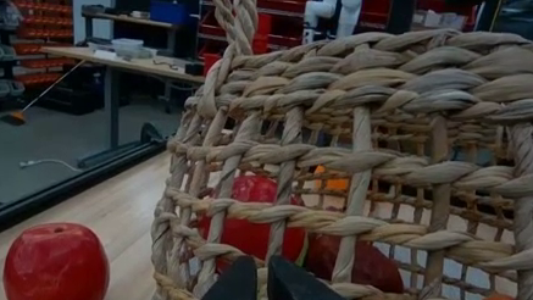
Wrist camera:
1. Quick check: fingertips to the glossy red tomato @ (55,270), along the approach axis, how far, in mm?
166 mm
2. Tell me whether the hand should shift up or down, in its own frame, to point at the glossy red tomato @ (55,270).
Down
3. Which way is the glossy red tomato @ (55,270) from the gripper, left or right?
Left
